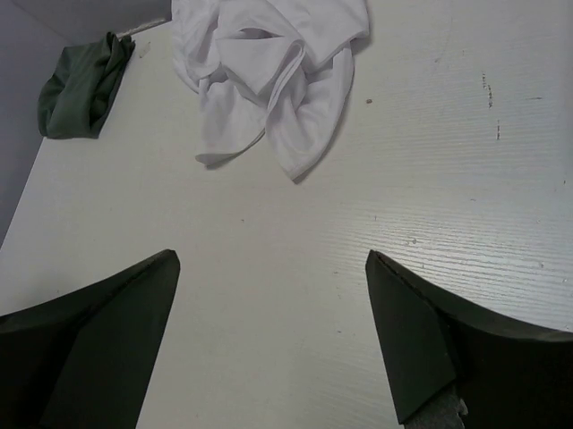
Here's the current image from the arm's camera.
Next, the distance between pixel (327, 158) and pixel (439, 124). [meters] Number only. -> 0.111
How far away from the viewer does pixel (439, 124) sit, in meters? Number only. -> 0.318
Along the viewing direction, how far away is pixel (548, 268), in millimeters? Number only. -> 247
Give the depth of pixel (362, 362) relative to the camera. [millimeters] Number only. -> 290
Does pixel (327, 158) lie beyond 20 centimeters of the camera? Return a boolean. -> true
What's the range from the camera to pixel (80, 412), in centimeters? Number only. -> 8.0
